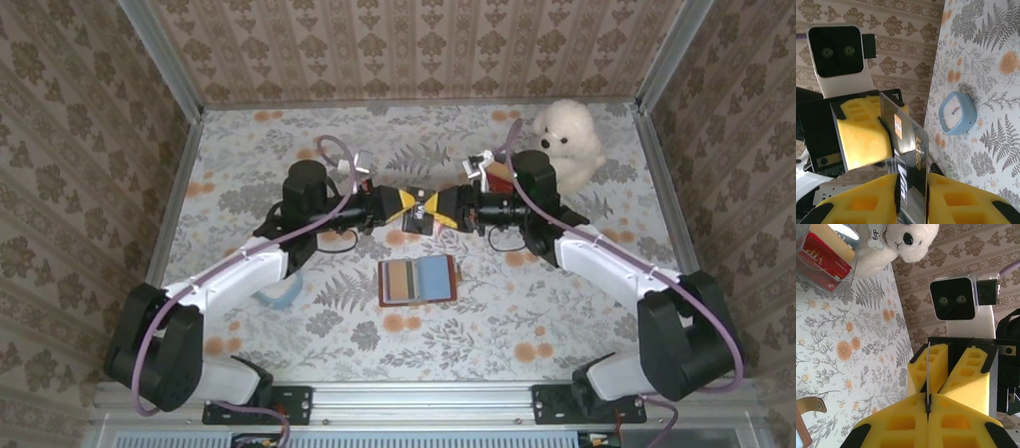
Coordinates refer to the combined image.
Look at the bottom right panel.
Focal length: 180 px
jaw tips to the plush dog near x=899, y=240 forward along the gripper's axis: 32.7 centimeters
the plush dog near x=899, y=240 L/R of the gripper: Left
